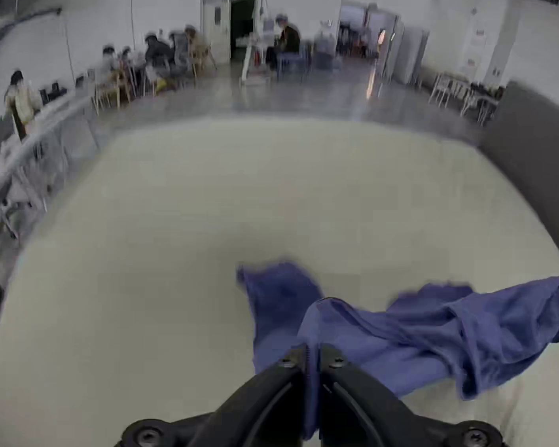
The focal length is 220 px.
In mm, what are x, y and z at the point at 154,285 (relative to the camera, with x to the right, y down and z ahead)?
(-229, 103, 359)

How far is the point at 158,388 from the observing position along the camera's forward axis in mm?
238

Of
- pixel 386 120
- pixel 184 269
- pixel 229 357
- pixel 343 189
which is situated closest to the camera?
pixel 229 357

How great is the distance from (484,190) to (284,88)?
3.268 meters

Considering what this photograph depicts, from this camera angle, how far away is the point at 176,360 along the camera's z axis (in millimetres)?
270

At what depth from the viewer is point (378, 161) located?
2.148 ft

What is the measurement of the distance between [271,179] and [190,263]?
0.947 ft

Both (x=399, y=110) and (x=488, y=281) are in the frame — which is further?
(x=399, y=110)

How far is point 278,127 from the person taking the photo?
0.802 m

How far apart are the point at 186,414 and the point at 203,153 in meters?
0.666

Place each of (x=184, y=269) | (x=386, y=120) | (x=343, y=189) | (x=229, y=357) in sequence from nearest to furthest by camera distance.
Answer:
(x=229, y=357) < (x=184, y=269) < (x=343, y=189) < (x=386, y=120)

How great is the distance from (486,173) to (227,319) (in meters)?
1.112

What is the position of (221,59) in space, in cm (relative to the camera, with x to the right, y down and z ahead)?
(-172.2, -451.7, 509.0)

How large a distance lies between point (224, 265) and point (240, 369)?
181 mm

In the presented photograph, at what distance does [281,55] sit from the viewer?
3.317m

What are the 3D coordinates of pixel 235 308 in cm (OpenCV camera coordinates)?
(-7.2, 13.1, 33.3)

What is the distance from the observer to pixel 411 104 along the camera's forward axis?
10.789 feet

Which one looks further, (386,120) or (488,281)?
(386,120)

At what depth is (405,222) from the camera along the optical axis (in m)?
0.465

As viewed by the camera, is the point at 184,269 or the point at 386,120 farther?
the point at 386,120

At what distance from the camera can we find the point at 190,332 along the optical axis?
0.997ft

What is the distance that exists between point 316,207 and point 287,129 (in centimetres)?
43.8

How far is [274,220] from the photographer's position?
464 mm
